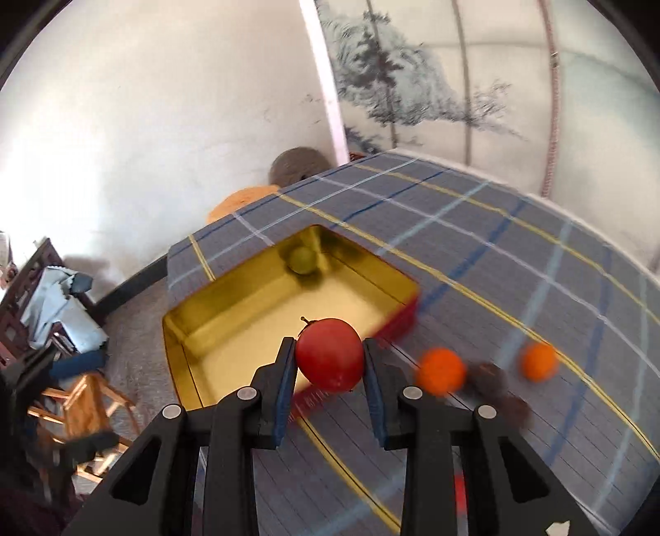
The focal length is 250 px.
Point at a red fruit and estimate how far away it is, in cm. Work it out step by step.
Position in the image: (330, 355)
Edges: (296, 356), (364, 356)
Size in pixels = 364 - 296 = 68 px
True size ≈ 2.8 cm
Depth = focal length * true size / size in pixels = 250 * 2.8 / 68 = 10.3 cm
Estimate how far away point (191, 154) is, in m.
1.278
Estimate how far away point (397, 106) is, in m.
1.114
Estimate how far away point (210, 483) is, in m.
0.038
